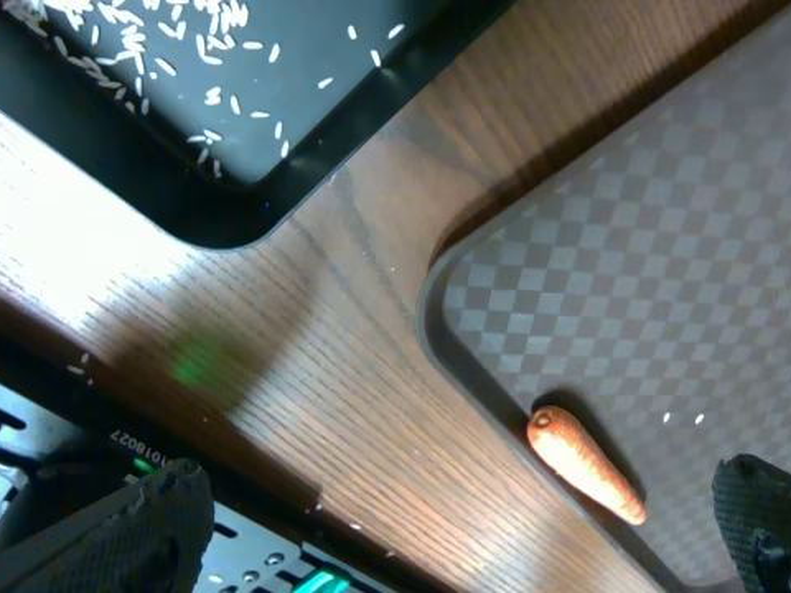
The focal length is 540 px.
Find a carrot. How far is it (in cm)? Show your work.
Location: (566, 447)
Edge pixels: (572, 483), (602, 453)
Size in pixels = sqrt((602 - 572)^2 + (483 - 453)^2) = 42 px
Physical size: about 2.4 cm
Distance from the camera = focal length * physical size / size in pixels = 540 * 2.4 / 42 = 30.9 cm
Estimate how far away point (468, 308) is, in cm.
26.3
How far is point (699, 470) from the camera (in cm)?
35.7
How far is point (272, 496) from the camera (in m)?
0.303
